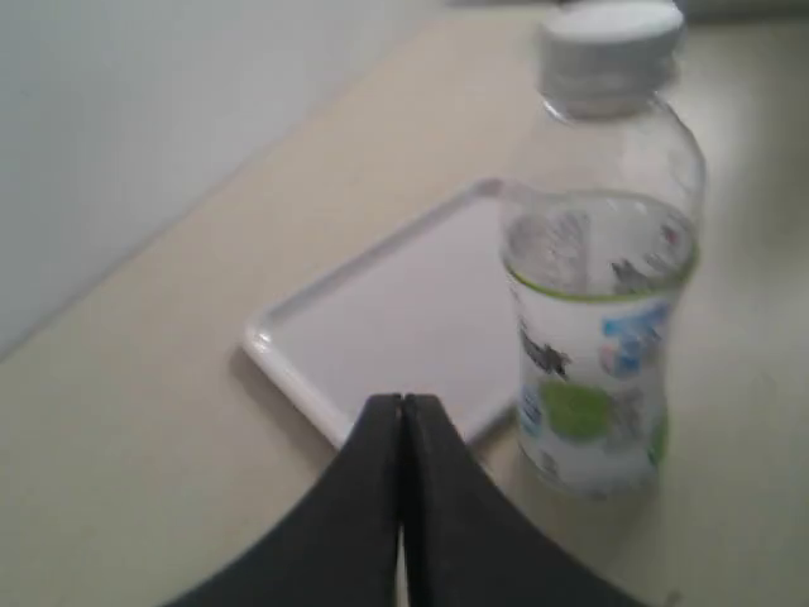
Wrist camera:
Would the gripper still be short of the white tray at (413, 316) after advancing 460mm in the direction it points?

No

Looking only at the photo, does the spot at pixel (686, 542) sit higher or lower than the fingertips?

Lower

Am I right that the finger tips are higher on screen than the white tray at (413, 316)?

No

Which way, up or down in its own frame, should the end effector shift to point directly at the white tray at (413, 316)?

Down

